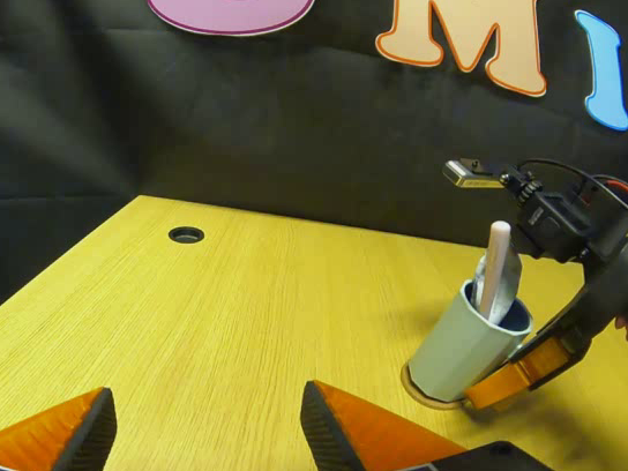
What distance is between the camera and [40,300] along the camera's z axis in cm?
29.3

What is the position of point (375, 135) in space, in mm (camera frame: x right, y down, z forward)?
(104, -175, 561)

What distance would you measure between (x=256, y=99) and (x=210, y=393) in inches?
17.35

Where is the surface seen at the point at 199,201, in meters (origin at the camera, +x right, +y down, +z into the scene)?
(-0.188, -0.065, 0.586)

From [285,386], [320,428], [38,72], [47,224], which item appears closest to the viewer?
[320,428]

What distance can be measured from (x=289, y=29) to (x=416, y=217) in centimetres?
40.7

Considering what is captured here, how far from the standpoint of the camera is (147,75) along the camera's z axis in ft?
1.482

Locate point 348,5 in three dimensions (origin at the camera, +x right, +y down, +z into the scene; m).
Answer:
(0.077, -0.375, 0.445)

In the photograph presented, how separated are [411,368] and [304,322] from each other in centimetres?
12.4

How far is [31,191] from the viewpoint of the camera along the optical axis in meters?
0.477

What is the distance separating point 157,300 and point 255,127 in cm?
32.4

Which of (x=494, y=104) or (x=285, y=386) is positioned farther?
(x=494, y=104)

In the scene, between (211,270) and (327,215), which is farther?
(327,215)

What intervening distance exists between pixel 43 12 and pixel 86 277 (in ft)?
1.559

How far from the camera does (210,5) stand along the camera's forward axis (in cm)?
41.2

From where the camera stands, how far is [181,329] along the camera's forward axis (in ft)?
1.052

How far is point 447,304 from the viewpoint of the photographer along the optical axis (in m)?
0.463

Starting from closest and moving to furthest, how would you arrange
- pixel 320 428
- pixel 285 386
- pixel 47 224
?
1. pixel 320 428
2. pixel 285 386
3. pixel 47 224

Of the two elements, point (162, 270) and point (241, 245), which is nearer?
point (162, 270)

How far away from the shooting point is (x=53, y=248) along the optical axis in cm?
53.8

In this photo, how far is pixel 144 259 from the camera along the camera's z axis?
418 millimetres

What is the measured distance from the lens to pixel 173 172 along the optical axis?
21.62 inches

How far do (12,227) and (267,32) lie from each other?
0.566 m
